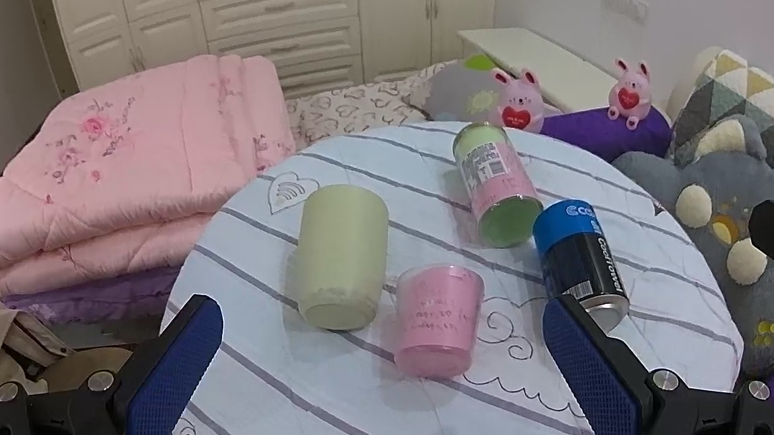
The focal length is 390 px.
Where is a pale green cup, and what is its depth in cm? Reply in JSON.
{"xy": [341, 253], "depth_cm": 29.5}
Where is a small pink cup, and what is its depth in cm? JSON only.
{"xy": [439, 301], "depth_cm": 25.8}
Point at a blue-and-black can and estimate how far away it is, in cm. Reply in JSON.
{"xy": [576, 256], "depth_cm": 27.8}
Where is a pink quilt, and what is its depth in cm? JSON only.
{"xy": [127, 171], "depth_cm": 77.5}
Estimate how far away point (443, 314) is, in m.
0.252
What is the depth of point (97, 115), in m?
1.016
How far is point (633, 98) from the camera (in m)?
0.783
